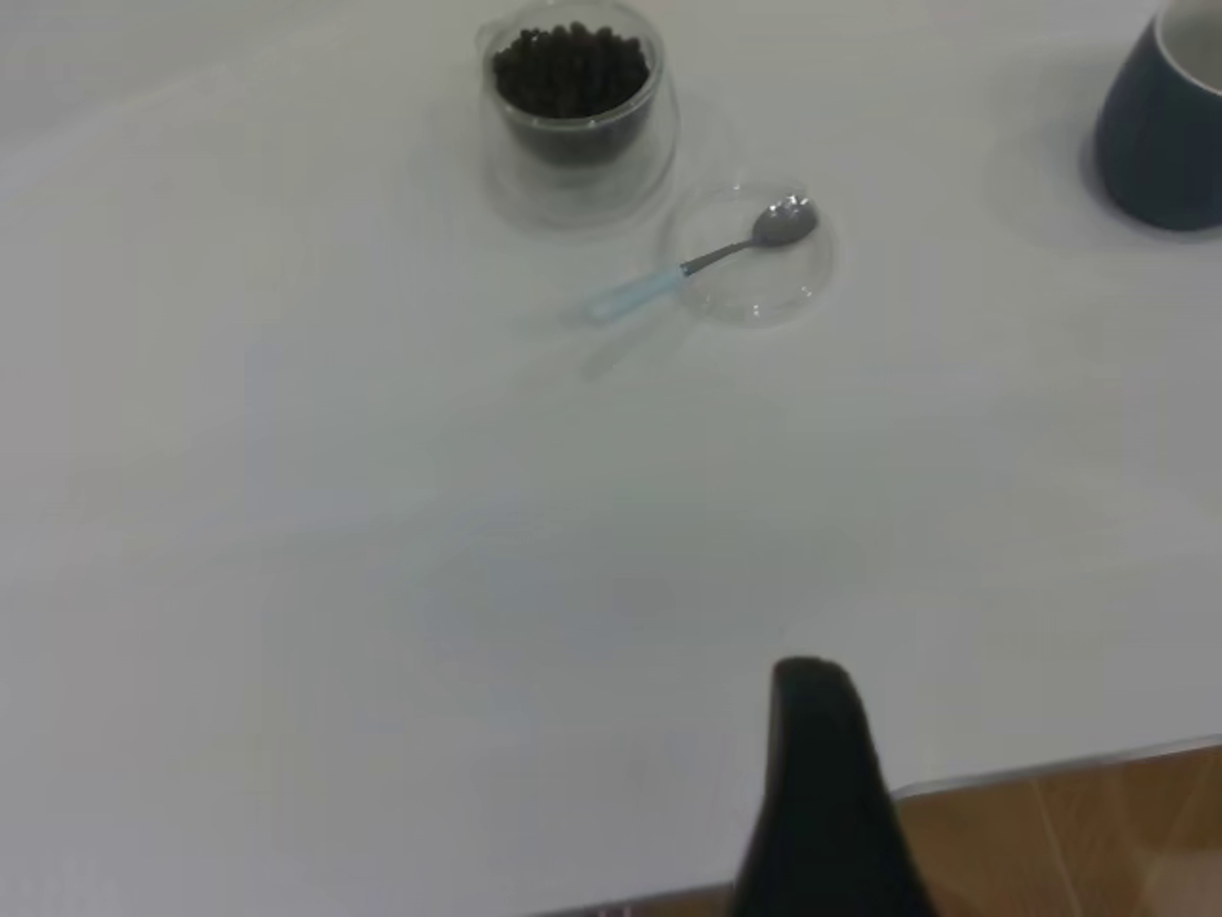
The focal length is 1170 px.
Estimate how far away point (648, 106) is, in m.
0.552
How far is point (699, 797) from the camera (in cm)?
9.7
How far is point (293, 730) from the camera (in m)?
0.484
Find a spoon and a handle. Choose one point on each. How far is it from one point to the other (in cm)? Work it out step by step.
Spoon: pixel (791, 218), depth ~ 59.0 cm
Handle: pixel (613, 304), depth ~ 57.5 cm
Difference in the image plane ~ 10.0 cm
Depth difference = 59.0 - 57.5 = 1.5 cm
Distance = sqrt(difference in the image plane**2 + depth difference**2) = sqrt(10.0**2 + 1.5**2) = 10.1 cm
